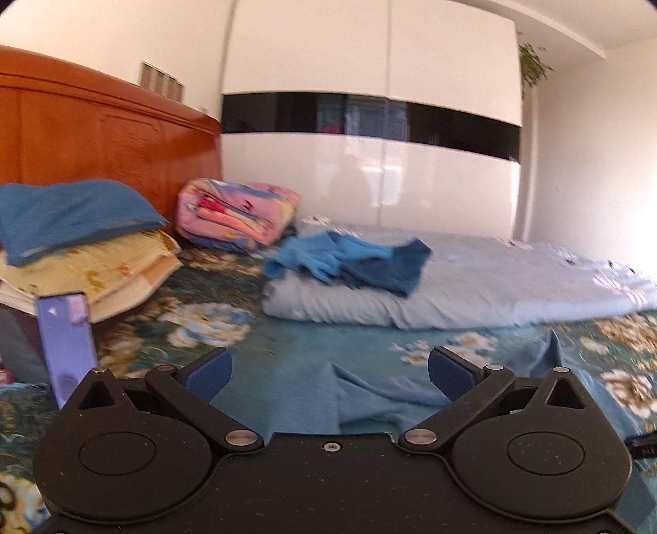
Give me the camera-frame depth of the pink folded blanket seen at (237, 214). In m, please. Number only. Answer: 1.082
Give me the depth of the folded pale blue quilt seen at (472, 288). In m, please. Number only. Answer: 0.715
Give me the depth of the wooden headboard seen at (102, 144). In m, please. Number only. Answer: 0.586
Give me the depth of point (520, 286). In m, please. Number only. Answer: 0.737
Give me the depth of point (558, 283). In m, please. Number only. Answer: 0.759
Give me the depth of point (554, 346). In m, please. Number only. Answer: 0.424
